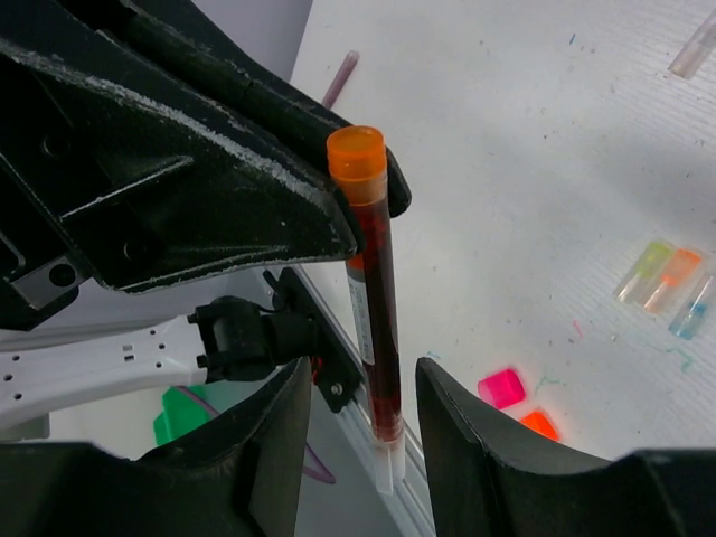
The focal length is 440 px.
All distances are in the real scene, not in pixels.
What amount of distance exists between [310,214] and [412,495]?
0.423 meters

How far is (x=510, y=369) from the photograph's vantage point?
339 millimetres

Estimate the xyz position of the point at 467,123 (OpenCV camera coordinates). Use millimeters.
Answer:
(83, -126, 363)

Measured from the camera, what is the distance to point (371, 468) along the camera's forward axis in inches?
18.81

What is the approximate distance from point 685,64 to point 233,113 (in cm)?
27.5

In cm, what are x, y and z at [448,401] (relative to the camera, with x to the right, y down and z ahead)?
(1.8, 2.9, 10.0)

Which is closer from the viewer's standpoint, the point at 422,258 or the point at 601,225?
the point at 601,225

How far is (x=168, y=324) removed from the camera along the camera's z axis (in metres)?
0.438

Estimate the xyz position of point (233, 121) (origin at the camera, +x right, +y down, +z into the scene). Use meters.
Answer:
(-0.024, -0.027, 0.078)

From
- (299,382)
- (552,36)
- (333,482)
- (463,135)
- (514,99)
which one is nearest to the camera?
(299,382)

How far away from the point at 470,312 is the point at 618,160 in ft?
0.517

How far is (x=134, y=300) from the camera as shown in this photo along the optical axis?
0.729 metres

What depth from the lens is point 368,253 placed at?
87mm

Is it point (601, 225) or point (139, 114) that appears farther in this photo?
point (601, 225)

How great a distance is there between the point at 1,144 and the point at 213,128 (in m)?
0.058

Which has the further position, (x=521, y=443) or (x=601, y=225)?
(x=601, y=225)

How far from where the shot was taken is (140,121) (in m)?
0.086

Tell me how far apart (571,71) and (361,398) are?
0.368m

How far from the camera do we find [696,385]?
247 millimetres

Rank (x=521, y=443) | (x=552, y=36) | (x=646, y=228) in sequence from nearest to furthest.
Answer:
(x=521, y=443) < (x=646, y=228) < (x=552, y=36)

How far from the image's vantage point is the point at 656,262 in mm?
259

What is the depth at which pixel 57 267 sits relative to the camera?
121 mm

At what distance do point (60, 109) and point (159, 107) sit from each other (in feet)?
0.139
